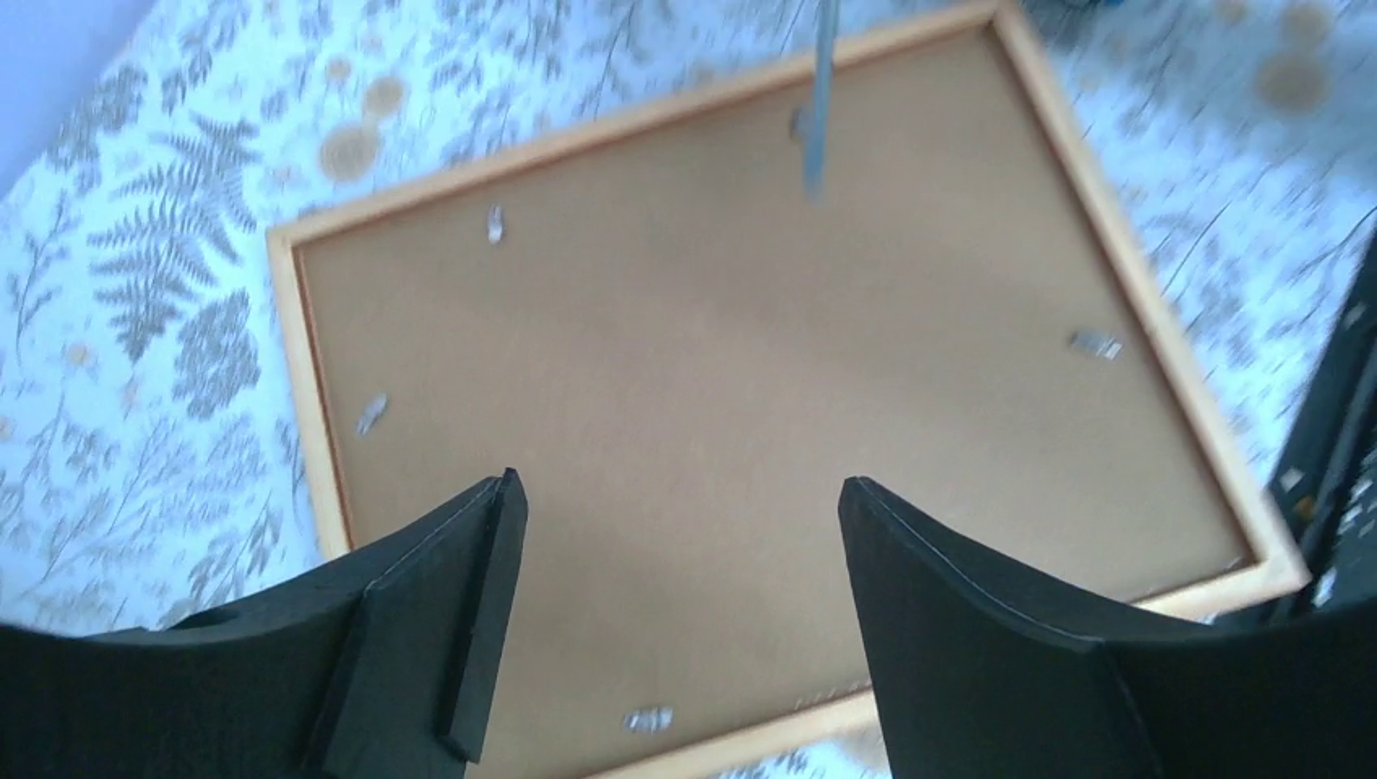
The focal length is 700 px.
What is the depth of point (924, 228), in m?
0.366
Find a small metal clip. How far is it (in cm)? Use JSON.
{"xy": [1087, 341], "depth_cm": 34.6}
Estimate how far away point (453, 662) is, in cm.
10.6
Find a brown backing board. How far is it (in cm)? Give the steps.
Location: (715, 341)
Endpoints: (668, 102), (866, 725)
Size in the image = sqrt((866 - 668)^2 + (725 - 102)^2) = 654 px
Real size: about 33.7 cm
Distance from the camera = focal length * real size / size in the image = 700 * 33.7 / 654 = 36.1 cm
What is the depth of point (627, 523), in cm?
34.4
